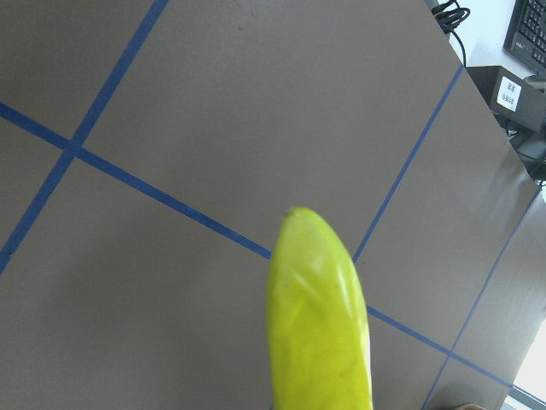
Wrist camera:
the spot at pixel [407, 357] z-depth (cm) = 72.5
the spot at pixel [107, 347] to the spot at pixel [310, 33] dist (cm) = 40.2
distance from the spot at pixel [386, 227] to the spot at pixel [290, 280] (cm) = 51.0
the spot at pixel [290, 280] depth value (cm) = 12.2
